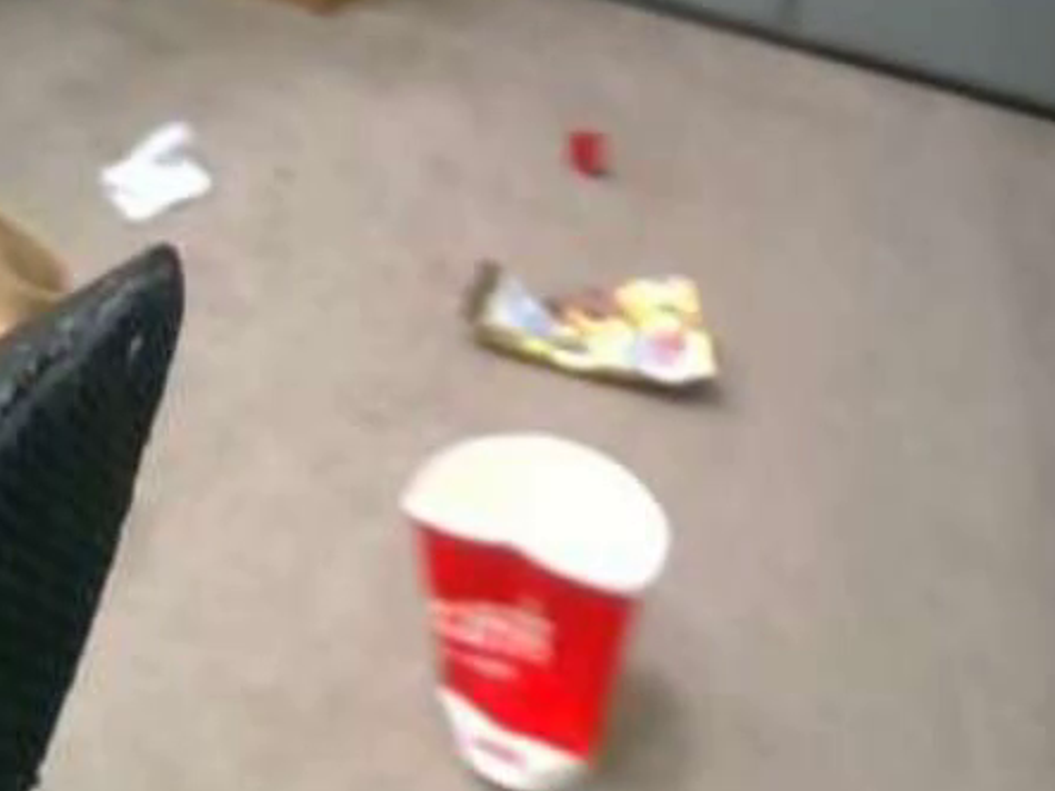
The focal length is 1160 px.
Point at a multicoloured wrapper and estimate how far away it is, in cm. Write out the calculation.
Location: (639, 334)
Edges: (466, 317), (711, 336)
Span in pixels = √((711 − 466)² + (336 − 317)²) = 246 px
Actual span ≈ 19.6 cm
Depth = focal length × actual span / span in pixels = 1160 × 19.6 / 246 = 92.4 cm
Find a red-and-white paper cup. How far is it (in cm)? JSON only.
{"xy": [544, 544], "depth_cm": 56.2}
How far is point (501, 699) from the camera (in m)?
0.55
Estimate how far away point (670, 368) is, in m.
0.90
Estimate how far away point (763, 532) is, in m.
0.76
